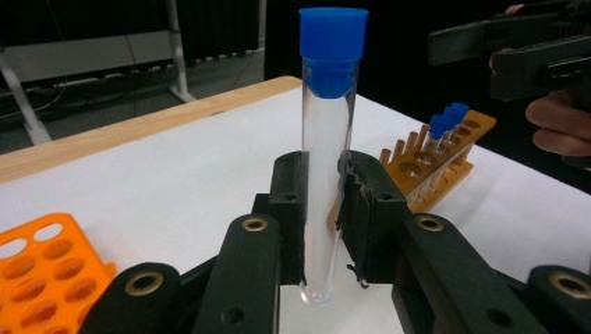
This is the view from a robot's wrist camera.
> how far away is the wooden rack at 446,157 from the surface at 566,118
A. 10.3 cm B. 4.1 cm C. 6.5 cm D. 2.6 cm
A
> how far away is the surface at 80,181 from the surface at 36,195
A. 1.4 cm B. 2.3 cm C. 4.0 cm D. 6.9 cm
C
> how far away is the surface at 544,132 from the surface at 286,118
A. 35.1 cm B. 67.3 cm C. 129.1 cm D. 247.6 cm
A
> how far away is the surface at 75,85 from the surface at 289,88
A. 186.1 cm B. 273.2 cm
A
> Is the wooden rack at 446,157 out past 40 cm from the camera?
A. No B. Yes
A
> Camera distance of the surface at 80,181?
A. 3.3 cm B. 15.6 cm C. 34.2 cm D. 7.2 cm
C
